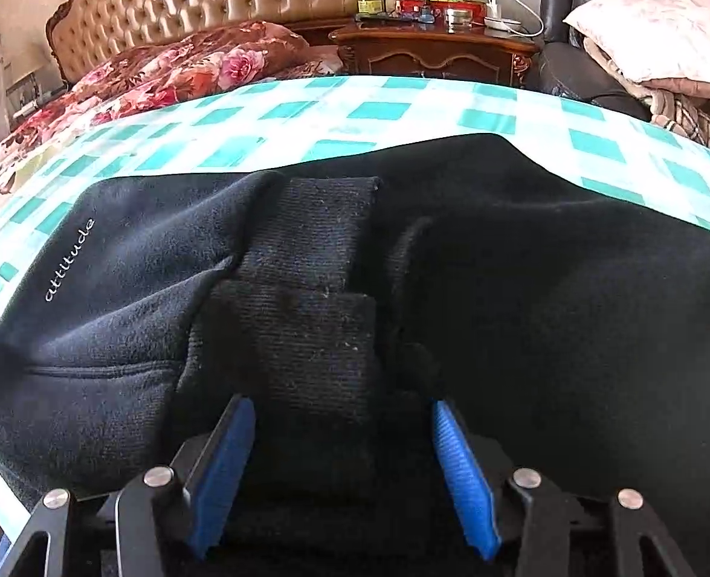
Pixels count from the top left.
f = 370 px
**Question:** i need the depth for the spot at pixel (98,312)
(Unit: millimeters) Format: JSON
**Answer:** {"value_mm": 168}

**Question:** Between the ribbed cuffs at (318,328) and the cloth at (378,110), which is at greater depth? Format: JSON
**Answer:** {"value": "cloth"}

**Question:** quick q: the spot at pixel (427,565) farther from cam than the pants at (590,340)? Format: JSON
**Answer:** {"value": false}

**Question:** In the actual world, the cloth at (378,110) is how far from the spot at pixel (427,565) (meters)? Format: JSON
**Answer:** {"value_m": 0.405}

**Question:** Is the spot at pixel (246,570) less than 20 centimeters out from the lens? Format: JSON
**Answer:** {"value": true}

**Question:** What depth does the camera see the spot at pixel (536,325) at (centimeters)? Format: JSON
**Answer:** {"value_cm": 14.8}

